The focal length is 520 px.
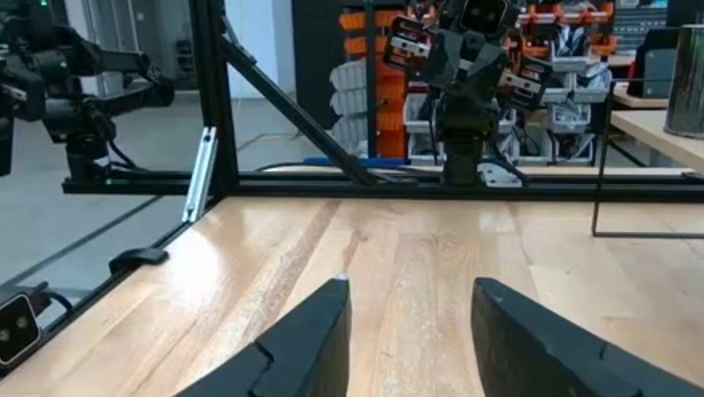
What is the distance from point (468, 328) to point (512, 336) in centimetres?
36.8

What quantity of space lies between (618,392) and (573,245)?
0.570 meters

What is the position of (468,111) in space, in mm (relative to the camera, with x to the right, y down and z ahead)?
(157, -118, 702)

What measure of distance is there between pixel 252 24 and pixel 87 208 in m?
2.379

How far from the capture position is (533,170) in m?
0.824

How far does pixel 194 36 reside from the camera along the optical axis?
2.397ft

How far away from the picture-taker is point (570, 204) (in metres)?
0.721

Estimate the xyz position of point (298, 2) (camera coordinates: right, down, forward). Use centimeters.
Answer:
(-45.8, -167.2, 446.6)

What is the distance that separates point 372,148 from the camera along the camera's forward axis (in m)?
2.900

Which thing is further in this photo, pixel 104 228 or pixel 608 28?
pixel 104 228

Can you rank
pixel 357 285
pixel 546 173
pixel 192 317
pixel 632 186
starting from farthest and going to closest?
pixel 546 173 > pixel 632 186 > pixel 357 285 > pixel 192 317

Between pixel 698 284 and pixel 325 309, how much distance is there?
1.730 feet

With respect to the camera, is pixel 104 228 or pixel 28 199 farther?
pixel 28 199

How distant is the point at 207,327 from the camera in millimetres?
450

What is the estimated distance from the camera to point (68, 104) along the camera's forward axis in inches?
30.47

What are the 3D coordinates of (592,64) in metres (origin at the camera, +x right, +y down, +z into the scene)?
(1.004, -0.557, 2.154)

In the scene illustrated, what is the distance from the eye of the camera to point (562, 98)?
7.291 ft

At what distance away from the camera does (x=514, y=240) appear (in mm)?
605

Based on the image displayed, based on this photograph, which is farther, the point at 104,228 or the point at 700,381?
the point at 104,228

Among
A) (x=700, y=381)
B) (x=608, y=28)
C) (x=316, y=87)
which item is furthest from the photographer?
(x=316, y=87)

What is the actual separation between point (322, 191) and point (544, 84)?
0.354 metres

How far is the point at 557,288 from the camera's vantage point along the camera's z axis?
0.491 meters

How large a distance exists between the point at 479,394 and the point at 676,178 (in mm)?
580
